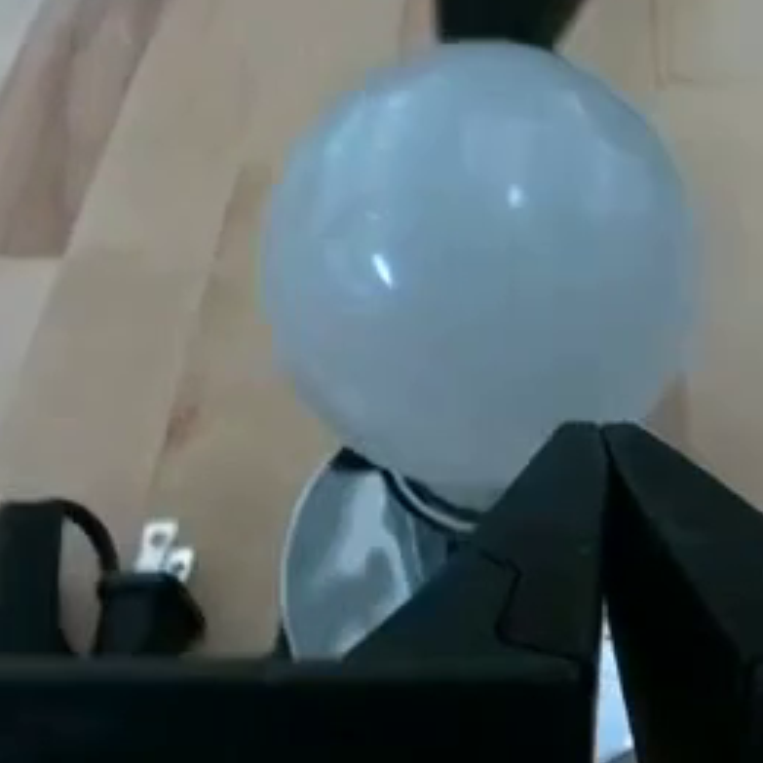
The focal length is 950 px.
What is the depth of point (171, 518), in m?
0.235
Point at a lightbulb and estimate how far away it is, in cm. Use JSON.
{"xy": [477, 249], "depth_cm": 11.4}
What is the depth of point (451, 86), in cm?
12.2
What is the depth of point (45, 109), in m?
0.320
